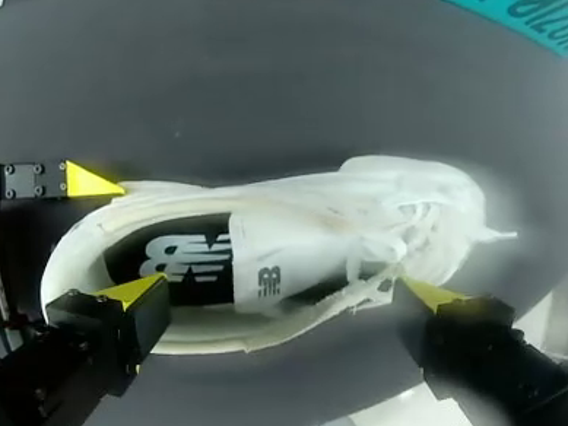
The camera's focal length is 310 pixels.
Need depth of the surface at (132, 168) from the camera. Answer: 0.188 m
depth of the surface at (339, 143) Answer: 0.227 m
depth of the surface at (292, 115) Answer: 0.215 m
